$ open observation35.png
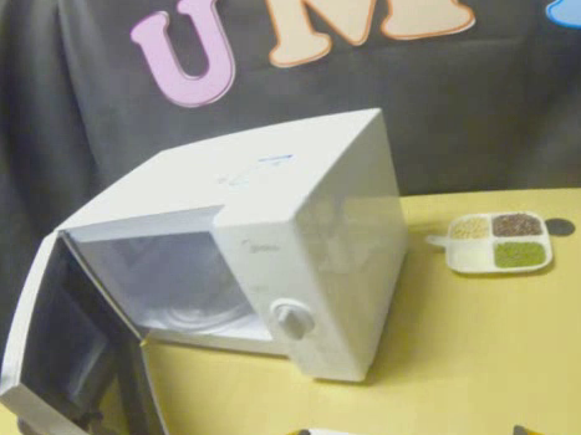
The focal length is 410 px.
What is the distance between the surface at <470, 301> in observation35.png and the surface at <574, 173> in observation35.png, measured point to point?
About 36.8 centimeters apart.

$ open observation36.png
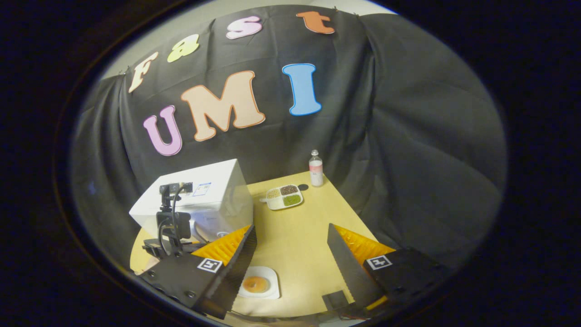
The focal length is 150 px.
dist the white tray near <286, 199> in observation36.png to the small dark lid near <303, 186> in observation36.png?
~12.7 centimeters

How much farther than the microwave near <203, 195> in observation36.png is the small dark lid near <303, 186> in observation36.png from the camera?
Roughly 37.6 centimeters.

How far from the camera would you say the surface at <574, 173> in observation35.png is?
Depth: 57.7 centimeters.

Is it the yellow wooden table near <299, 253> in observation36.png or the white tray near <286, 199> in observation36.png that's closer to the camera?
The closer one is the yellow wooden table.

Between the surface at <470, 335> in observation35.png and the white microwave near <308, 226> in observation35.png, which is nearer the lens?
The white microwave near <308, 226> in observation35.png is closer to the camera.

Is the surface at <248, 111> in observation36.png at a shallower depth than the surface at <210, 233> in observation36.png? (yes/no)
No.

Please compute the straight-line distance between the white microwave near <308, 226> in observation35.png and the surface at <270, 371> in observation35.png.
approx 27.6 centimeters

